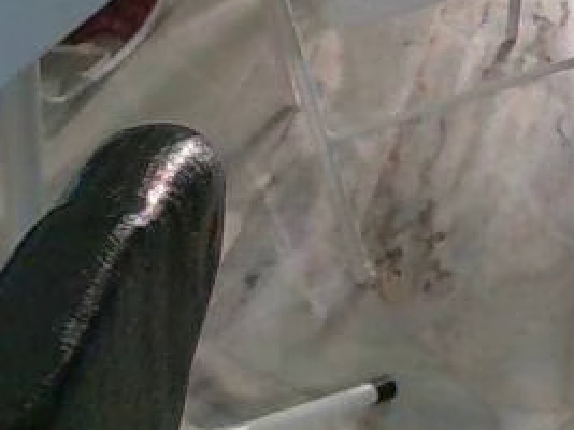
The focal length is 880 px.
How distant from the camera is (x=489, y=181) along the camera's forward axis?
45.46 inches

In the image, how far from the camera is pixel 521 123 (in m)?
1.22

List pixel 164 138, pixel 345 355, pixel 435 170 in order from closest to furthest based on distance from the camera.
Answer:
1. pixel 164 138
2. pixel 345 355
3. pixel 435 170

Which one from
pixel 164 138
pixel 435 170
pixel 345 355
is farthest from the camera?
pixel 435 170

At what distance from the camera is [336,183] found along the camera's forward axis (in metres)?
1.04

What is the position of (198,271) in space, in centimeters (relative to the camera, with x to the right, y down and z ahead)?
(-0.9, 0.6, 9.7)

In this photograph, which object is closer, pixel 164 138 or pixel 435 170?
pixel 164 138

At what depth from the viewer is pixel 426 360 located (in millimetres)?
977

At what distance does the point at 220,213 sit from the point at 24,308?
4.0cm

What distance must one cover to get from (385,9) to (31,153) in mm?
408

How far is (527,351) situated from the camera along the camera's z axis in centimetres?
95.4

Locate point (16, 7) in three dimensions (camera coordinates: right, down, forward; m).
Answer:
(-0.087, -0.068, 0.296)

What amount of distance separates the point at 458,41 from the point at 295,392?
684 millimetres

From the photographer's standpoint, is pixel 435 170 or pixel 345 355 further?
pixel 435 170

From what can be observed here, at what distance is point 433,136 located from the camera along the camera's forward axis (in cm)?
124.5

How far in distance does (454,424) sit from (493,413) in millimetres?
42

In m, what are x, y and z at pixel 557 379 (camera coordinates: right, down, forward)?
(0.290, 0.177, 0.923)

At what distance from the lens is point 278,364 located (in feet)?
3.35

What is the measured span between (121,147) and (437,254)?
3.301ft

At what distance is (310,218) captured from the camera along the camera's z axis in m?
1.18

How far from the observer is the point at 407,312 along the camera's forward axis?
102.9 cm

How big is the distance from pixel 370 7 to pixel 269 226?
41.8 centimetres
